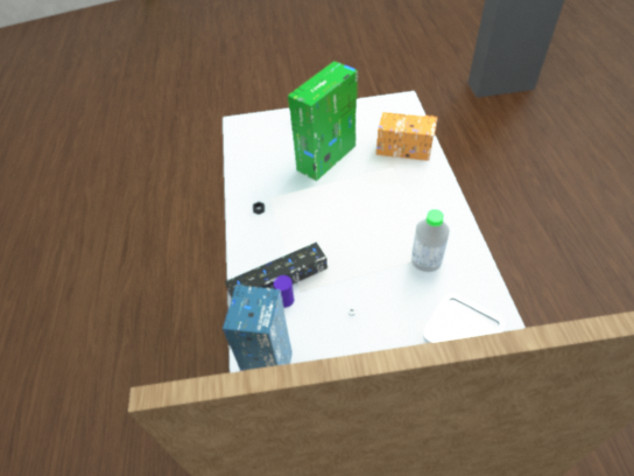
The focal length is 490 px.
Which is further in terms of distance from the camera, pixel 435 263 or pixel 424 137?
pixel 424 137

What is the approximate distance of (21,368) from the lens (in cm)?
173.5

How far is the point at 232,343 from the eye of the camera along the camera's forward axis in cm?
67.7

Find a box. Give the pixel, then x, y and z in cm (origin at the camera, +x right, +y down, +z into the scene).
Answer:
(283, 266), at (-6.2, 5.3, 90.1)

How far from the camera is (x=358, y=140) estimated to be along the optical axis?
3.849 feet

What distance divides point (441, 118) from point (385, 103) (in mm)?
1338

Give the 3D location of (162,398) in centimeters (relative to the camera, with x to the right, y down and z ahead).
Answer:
(-12.3, 12.8, 38.8)

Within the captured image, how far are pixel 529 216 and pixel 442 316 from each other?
138.7 centimetres

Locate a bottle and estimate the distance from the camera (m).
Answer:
(430, 242), 0.854 m

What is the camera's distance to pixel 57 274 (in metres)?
1.99

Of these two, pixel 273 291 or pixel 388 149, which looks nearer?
pixel 273 291

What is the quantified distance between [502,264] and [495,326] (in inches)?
45.04

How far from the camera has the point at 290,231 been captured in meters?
1.00

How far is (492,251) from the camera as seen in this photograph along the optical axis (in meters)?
1.95

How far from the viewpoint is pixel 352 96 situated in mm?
1037

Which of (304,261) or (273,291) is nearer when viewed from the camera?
(273,291)

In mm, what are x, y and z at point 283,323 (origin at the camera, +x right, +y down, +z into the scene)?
(-50, 129, 731)

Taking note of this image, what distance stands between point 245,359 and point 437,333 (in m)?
0.34

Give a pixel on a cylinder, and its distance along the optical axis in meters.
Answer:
[286, 289], 0.847 meters

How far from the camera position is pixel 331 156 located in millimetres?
1091
